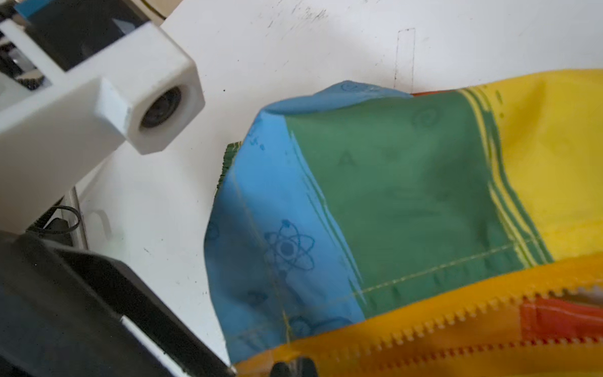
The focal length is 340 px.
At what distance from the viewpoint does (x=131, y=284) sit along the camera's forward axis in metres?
0.13

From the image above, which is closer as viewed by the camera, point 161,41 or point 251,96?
point 161,41

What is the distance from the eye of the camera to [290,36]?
11.83 inches

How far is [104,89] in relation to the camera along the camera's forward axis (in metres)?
0.10

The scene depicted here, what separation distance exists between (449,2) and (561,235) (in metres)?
0.18

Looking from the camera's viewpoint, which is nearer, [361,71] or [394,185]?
[394,185]

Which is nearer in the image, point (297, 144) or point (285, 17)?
point (297, 144)

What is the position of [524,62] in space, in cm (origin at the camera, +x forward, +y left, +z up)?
(20.2, -13.0, 6.9)

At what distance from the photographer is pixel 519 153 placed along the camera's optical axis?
0.13 meters

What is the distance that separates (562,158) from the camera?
128 millimetres

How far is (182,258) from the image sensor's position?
10.34 inches

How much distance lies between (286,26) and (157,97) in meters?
0.23

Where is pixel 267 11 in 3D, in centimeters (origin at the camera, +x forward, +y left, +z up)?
(32.9, 3.3, 16.1)

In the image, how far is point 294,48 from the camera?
11.51 inches

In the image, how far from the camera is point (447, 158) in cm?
12.4

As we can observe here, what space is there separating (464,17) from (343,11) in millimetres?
96

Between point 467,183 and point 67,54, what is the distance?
141mm

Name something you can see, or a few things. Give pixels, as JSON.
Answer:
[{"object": "orange-yellow zipper", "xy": [450, 357]}]
